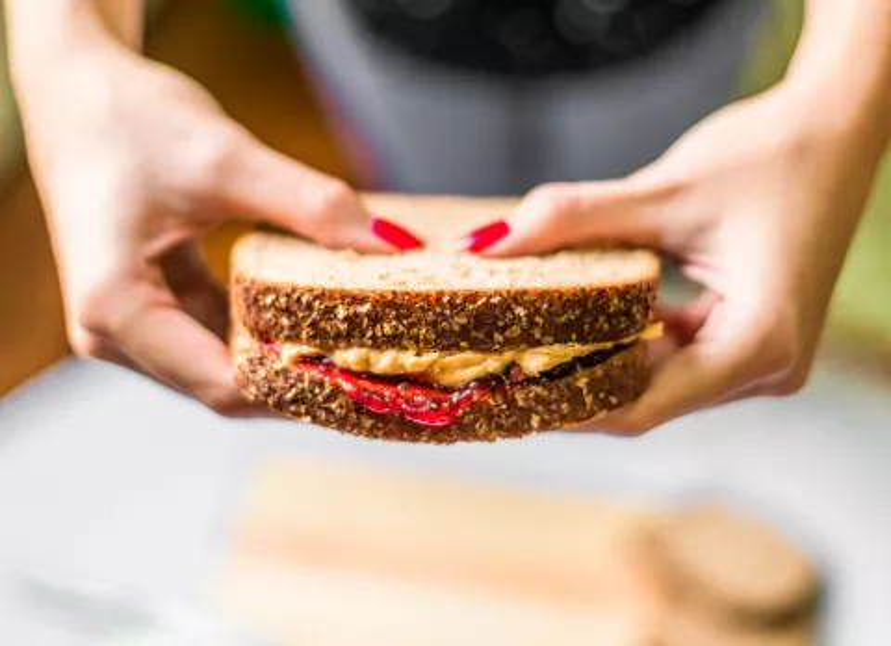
I'm curious how long the sandwich is. Give it in centimeters. Digits only.
11.2
How long is it, the top bread slice at (437,288) in centimeters? Digits only.
11.4
How far does the camera sit from the bottom bread slice at (470,422) in centimeters? Digits only.
46.1
